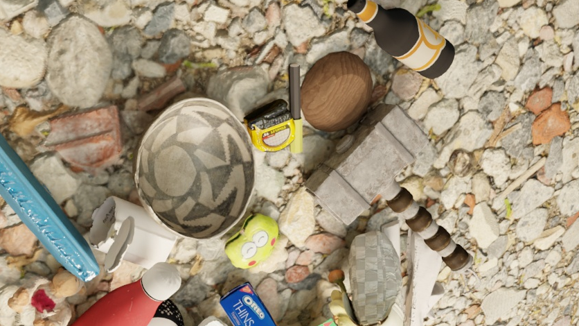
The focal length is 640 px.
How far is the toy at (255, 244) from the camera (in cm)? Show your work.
Edge pixels: (273, 219), (234, 266)
Real size: about 9.3 cm
Size in the image = sqrt((273 - 234)^2 + (266 - 219)^2) = 61 px
Depth = focal length * real size / size in the image = 640 * 9.3 / 61 = 97.6 cm
